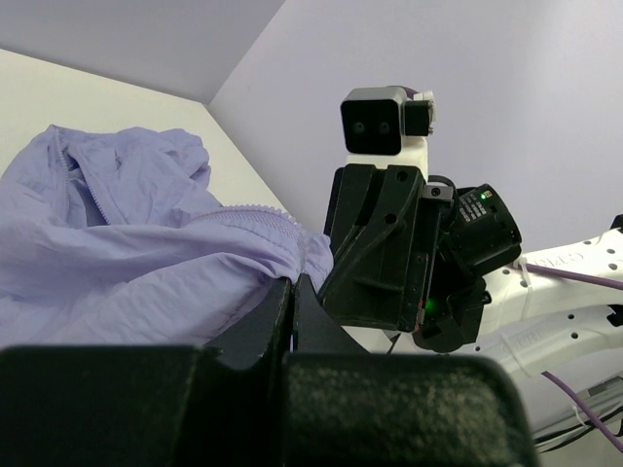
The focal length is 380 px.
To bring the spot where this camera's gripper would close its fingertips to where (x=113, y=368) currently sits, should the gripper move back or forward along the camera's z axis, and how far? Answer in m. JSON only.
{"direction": "back", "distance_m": 0.117}

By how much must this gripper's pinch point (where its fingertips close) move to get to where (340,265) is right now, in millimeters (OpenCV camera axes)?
(21, -3, 45)

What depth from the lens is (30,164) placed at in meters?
0.37

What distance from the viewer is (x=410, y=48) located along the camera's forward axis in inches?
28.36

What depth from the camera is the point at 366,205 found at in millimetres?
234

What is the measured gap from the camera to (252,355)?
0.239 ft

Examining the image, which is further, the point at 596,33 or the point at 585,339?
the point at 596,33

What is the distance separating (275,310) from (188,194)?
43.2 centimetres

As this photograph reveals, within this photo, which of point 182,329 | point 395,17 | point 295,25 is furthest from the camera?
point 295,25

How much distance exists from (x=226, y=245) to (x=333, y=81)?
0.72m

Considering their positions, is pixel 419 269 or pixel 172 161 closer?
pixel 419 269

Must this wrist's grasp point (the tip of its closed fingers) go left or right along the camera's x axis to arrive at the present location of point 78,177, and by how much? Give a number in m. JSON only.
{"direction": "left", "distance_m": 0.241}

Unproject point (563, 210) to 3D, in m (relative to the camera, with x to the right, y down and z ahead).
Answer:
(0.438, -0.044, 0.653)

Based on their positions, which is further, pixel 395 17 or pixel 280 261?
pixel 395 17

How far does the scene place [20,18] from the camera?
0.52m

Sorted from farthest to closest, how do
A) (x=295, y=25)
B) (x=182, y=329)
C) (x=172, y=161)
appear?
(x=295, y=25) > (x=172, y=161) > (x=182, y=329)

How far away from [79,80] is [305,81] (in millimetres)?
426

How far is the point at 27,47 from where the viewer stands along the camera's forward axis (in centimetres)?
55.3

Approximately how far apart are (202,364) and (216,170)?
727 millimetres

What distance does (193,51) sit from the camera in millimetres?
762

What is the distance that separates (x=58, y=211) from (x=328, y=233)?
0.28 m

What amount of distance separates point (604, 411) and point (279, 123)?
33.37 inches

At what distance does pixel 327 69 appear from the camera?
79.3 cm

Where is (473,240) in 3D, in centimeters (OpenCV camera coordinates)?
(12.6, 0.4, 29.2)

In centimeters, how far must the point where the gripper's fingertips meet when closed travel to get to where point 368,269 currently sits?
8.0

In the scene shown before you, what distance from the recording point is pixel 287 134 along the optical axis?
84.9 centimetres

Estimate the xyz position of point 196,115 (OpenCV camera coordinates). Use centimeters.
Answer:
(-24.9, -26.4, 83.0)
